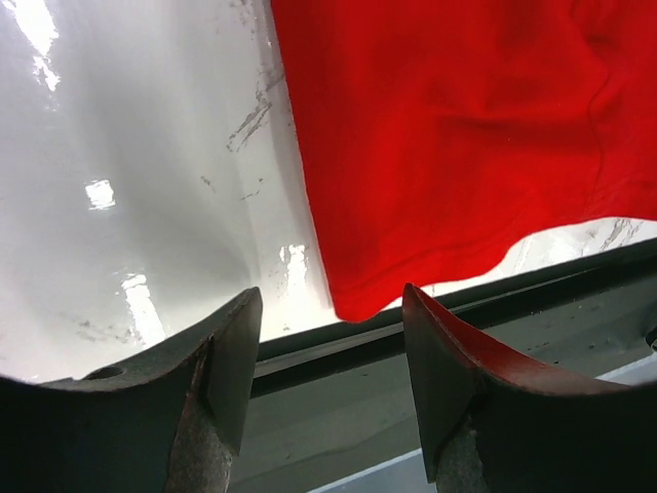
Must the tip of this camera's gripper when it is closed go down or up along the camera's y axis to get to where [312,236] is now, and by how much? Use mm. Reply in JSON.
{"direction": "up", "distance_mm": 23}

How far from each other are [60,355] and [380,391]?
15.7 centimetres

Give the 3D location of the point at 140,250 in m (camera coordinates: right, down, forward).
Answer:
(-0.063, 0.001, 0.129)

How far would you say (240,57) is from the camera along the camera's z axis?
4.24 inches

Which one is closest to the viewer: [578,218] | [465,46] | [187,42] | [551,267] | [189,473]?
[189,473]

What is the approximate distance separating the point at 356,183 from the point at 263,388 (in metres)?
0.113

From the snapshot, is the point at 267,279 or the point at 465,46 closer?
the point at 465,46

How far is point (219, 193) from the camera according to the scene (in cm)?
12.8

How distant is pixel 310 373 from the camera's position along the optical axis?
0.656 ft

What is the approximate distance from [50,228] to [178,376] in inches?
2.93

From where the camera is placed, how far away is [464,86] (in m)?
0.132

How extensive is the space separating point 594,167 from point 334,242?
125 millimetres

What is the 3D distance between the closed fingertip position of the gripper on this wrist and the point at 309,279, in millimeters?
18

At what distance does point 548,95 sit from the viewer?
145 millimetres

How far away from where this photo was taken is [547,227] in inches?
7.64

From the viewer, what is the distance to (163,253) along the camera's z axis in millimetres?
133

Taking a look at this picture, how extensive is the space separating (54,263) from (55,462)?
95mm

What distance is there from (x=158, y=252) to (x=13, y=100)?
55 mm

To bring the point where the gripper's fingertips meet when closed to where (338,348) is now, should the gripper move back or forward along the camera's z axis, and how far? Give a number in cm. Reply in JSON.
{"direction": "forward", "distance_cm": 4.9}

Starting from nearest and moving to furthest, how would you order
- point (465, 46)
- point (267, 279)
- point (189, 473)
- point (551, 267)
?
1. point (189, 473)
2. point (465, 46)
3. point (267, 279)
4. point (551, 267)

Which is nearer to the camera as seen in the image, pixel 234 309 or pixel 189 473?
pixel 189 473

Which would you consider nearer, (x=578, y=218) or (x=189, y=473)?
(x=189, y=473)

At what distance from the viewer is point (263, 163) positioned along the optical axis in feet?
0.419

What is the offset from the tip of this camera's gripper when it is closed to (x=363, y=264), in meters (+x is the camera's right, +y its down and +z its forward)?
(0.013, -0.012, 0.009)

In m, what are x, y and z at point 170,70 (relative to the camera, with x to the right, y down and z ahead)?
(-0.042, -0.046, 0.103)

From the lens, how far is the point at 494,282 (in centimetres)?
21.5

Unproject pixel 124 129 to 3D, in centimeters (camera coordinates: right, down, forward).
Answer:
(-5.7, -3.2, 10.8)
